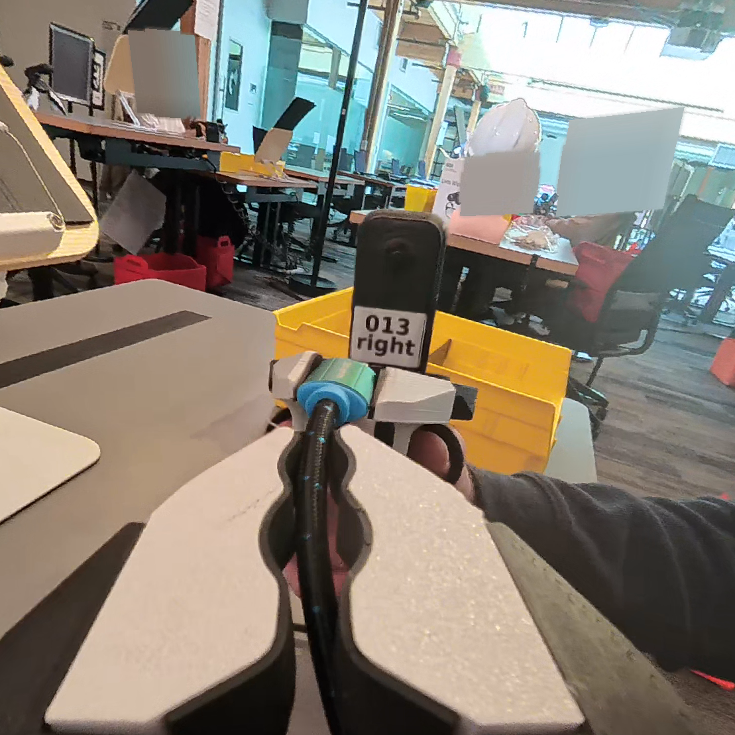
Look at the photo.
Is the spot at pixel [225, 584] out past 13 cm from the camera? Reply YES or NO. -> NO.
Is the spot at pixel [128, 347] farther from the camera than the spot at pixel [734, 529], or is it the other way around? -> The spot at pixel [128, 347].
Farther one, the spot at pixel [324, 664] or the spot at pixel [412, 291]? -> The spot at pixel [412, 291].
The spot at pixel [57, 244] and the spot at pixel [519, 437]: which of them is farther from the lens? -> The spot at pixel [519, 437].
How far apart, point to point, are the spot at pixel [57, 244] and the spot at pixel [225, 584]? Measure in cm. -> 37.5 cm.
Can you measure the spot at pixel [412, 291] to the spot at pixel [519, 437]? Measure in cm. -> 24.5 cm.
How long would a straight line from the spot at pixel [128, 347] to the spot at pixel [324, 664] be? Measure in cm. -> 63.9 cm.
